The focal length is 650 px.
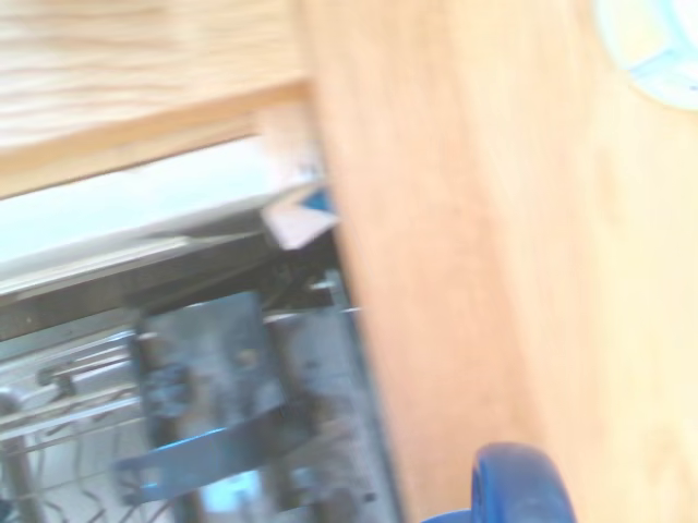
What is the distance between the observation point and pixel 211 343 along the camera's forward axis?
287mm

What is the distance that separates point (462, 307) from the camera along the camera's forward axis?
21.3 centimetres

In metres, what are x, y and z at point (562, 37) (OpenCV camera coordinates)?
(0.066, -0.074, 0.214)

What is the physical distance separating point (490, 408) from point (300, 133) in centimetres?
11.4

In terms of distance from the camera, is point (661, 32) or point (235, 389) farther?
point (235, 389)

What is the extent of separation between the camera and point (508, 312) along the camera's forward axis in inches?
8.46

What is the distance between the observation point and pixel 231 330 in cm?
28.7

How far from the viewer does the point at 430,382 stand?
0.214 meters

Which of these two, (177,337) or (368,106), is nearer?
(368,106)

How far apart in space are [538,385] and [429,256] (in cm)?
5.6

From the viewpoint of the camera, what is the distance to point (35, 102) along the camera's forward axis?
201 millimetres

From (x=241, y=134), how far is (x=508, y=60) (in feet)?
0.304

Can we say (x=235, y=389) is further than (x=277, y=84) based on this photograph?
Yes

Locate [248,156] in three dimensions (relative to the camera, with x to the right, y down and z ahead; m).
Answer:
(-0.039, -0.039, 0.231)

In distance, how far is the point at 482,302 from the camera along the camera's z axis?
0.702 ft

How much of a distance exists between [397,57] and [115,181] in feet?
0.350

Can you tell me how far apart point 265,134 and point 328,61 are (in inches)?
1.47

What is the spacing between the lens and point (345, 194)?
0.209m

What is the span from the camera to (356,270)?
21.2 centimetres

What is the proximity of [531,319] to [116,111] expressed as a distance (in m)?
0.148

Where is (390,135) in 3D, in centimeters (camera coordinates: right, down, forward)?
(1.1, -4.1, 20.9)
